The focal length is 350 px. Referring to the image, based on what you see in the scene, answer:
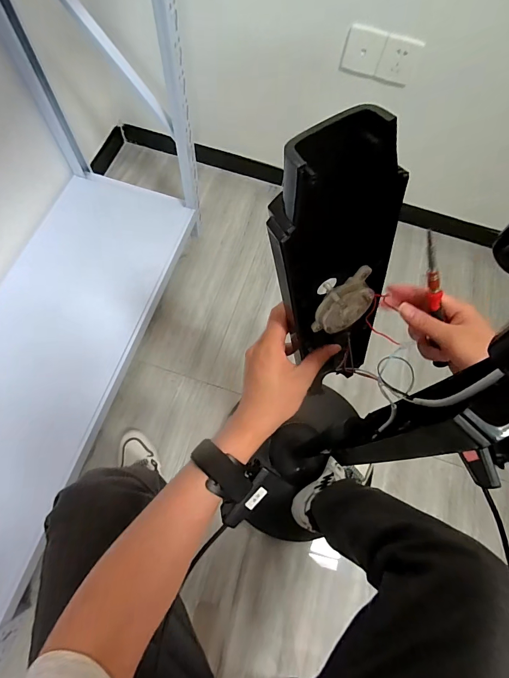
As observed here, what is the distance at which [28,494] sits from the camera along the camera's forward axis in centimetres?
82.1

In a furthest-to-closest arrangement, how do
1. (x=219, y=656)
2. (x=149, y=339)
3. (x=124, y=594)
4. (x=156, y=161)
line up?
(x=156, y=161) → (x=149, y=339) → (x=219, y=656) → (x=124, y=594)

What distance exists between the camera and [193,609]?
2.715ft

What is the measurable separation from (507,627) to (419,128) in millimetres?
1017

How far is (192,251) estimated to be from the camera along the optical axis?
1.151m

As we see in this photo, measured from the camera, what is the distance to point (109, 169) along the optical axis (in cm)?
129.3

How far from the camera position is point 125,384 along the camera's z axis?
3.296ft

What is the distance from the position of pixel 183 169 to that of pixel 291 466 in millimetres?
850

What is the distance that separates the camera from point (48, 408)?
874 millimetres

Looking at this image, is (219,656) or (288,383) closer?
(288,383)

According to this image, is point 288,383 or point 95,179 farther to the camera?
point 95,179

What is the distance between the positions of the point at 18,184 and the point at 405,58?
1.041 metres

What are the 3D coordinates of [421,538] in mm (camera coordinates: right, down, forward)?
(240, 287, 507)

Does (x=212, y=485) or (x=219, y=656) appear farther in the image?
(x=219, y=656)

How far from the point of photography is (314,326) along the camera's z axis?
31.8cm

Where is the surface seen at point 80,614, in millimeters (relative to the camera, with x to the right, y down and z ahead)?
(-132, 210, 268)

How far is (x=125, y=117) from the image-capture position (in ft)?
4.135

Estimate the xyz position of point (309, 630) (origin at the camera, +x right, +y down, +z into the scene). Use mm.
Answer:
(131, 692, 837)

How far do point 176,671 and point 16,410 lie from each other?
704 millimetres

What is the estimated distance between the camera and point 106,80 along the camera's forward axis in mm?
1080

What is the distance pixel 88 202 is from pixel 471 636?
4.177ft

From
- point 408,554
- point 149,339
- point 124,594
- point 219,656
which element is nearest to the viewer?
point 124,594

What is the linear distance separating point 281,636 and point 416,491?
48.5 cm
